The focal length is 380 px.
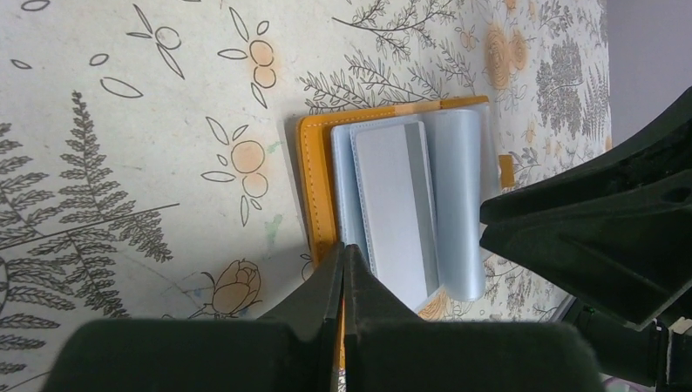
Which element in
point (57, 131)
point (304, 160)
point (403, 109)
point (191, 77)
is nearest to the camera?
point (57, 131)

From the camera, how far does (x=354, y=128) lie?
15.1 centimetres

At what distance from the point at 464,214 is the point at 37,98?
172 millimetres

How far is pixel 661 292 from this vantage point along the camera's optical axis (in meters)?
0.161

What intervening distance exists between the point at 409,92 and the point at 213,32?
10.3cm

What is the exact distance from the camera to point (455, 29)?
22.3 centimetres

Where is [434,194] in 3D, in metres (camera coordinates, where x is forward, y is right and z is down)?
(0.193, 0.046, -0.001)

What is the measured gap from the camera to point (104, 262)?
3.85 inches

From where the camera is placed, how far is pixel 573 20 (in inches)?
15.54

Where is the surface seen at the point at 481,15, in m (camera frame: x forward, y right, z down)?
(0.247, 0.089, -0.119)

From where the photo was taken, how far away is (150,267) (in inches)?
4.16

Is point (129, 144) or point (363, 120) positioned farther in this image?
point (363, 120)

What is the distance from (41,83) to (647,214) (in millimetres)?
216

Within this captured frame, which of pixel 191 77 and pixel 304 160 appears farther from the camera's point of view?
pixel 304 160

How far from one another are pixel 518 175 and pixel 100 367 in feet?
0.999

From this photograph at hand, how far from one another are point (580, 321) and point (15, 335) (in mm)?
433

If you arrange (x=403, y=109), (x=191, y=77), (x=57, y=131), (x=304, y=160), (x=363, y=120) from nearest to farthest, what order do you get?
(x=57, y=131), (x=191, y=77), (x=304, y=160), (x=363, y=120), (x=403, y=109)

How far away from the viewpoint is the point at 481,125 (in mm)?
229

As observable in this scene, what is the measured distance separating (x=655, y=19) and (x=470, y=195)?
1.744 feet

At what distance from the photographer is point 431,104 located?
0.663 feet

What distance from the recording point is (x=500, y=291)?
0.269 metres

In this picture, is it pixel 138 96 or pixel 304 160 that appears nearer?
pixel 138 96

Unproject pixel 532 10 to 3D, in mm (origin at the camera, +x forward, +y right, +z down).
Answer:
(312, 156, -155)
